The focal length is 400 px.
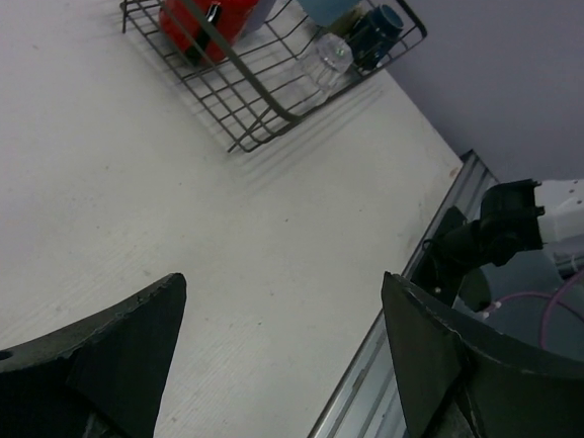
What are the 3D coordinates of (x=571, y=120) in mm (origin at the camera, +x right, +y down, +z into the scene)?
(481, -169, 666)

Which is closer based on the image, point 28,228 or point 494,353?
point 494,353

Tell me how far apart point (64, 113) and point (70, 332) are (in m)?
0.338

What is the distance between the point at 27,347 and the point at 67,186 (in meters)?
0.297

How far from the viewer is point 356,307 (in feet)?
1.511

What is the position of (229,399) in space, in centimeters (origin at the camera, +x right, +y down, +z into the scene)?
(-5.5, 15.7, 33.8)

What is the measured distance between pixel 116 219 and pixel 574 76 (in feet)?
2.344

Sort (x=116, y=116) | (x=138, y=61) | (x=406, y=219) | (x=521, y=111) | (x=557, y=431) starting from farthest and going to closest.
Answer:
(x=521, y=111)
(x=406, y=219)
(x=138, y=61)
(x=116, y=116)
(x=557, y=431)

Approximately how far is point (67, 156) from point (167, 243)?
0.115 meters

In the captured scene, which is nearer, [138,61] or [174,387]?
[174,387]

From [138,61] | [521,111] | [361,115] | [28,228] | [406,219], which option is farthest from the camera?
[521,111]

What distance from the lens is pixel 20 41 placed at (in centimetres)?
37.3

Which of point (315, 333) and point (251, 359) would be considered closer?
point (251, 359)

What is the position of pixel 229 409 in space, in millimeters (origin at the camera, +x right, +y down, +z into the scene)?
(-54, 164, 335)

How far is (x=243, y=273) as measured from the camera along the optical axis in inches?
15.63

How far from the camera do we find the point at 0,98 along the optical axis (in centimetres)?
34.2

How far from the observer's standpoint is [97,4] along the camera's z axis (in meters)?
0.439

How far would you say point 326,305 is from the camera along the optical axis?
0.437 metres

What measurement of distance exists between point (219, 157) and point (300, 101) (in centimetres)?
16.7

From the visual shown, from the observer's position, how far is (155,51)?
0.456 m

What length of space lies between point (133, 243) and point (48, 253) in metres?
0.065

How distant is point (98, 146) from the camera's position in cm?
37.1

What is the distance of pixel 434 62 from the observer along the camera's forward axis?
0.734 meters
